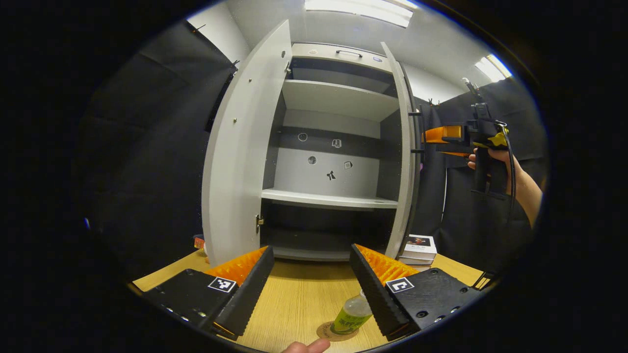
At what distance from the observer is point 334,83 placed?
24.03 inches

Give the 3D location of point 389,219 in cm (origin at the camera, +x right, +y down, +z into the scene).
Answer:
(27.8, 17.3, 50.9)

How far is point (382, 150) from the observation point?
26.12 inches

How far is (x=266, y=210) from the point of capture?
1.669ft

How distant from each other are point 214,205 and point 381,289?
205mm

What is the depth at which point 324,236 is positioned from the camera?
591mm

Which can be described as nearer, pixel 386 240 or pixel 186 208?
pixel 386 240

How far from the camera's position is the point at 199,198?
0.766 meters

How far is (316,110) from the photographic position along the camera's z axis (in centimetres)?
66.5

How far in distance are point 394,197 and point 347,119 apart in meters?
0.446

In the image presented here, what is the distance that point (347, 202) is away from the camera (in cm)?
41.8

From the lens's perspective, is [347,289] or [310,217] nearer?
[347,289]

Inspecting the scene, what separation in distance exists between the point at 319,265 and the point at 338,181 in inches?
16.44

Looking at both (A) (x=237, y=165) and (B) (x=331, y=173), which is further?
(B) (x=331, y=173)

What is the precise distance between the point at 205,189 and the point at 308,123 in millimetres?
610

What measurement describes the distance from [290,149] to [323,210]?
0.336m

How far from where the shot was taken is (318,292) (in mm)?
353

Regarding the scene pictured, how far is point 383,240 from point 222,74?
1.481 metres

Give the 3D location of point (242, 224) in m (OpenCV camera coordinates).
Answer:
(-0.141, 0.104, 0.276)

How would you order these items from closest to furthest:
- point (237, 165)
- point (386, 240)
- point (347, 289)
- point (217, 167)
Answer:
point (217, 167)
point (237, 165)
point (347, 289)
point (386, 240)

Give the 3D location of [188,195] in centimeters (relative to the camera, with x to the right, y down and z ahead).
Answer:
(-70.0, 10.7, 66.4)

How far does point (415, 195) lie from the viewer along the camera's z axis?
385 millimetres

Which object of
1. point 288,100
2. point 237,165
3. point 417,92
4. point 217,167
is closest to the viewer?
point 217,167
